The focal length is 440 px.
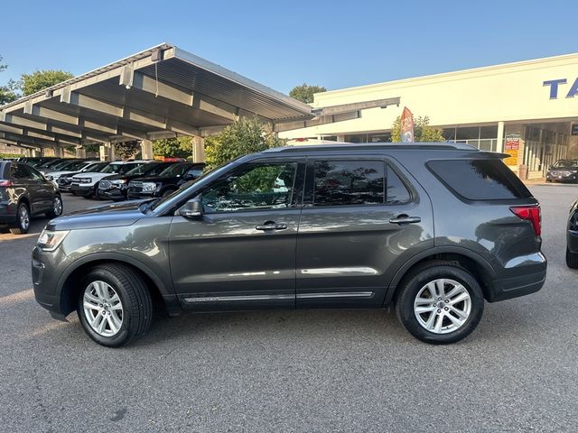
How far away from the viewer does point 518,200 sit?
13.0 feet

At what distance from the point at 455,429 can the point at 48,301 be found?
3471mm

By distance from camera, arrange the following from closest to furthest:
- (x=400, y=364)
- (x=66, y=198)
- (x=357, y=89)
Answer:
(x=400, y=364) < (x=66, y=198) < (x=357, y=89)

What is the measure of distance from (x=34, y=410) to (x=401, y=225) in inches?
123

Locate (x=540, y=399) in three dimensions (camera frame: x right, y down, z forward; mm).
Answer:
(1775, 1291, 3082)

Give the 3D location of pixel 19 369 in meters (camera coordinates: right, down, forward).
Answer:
(-2.20, 1.25, 3.56)

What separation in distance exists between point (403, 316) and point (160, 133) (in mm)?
30980

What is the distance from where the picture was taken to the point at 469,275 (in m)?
3.92

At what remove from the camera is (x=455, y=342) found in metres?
3.97

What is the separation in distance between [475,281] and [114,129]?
32.1 metres

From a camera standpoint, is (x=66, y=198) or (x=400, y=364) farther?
(x=66, y=198)

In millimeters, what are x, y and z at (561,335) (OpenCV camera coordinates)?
(2592, 1130, 4156)

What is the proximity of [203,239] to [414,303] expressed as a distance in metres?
1.97

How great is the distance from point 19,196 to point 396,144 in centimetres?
880

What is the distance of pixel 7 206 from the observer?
916 centimetres

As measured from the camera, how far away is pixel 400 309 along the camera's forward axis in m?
3.94

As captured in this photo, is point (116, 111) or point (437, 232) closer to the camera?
point (437, 232)

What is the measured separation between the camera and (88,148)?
54.3 m

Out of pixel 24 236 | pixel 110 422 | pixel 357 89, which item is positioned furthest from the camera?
pixel 357 89

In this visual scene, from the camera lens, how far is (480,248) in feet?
12.6

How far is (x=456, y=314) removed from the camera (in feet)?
12.9

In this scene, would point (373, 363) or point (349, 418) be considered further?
point (373, 363)

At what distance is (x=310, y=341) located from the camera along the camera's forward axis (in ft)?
13.3
